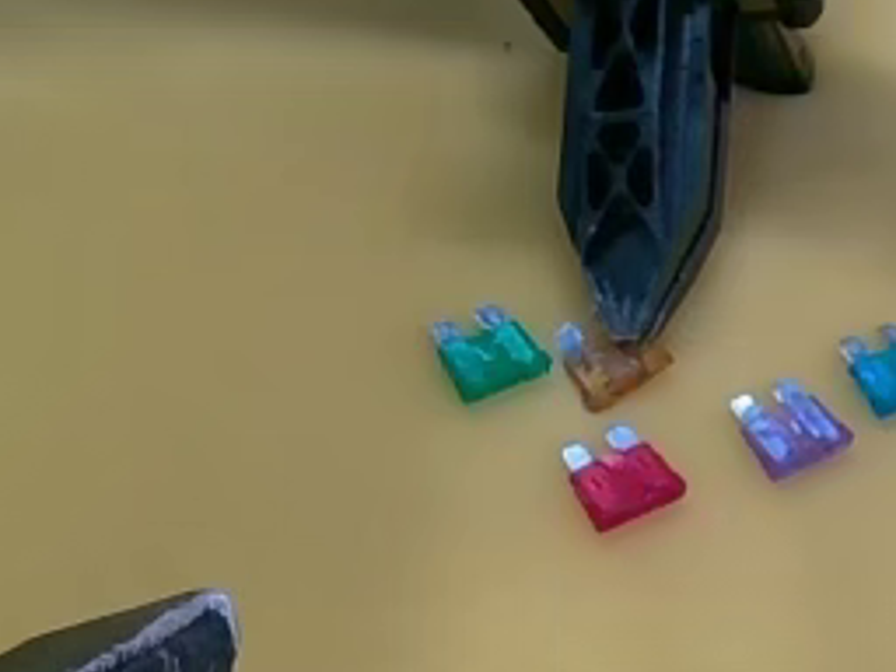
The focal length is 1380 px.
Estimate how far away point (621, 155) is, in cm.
27.0
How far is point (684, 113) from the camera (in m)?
0.266
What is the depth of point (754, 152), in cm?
29.0
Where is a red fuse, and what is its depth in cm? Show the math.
Location: (624, 484)
Edges: (575, 494), (658, 458)
Size in pixels = √((658 - 575)² + (494 - 458)²) = 90 px
Real size ≈ 1.7 cm
Depth = focal length · real size / size in pixels = 1380 · 1.7 / 90 = 26.1 cm
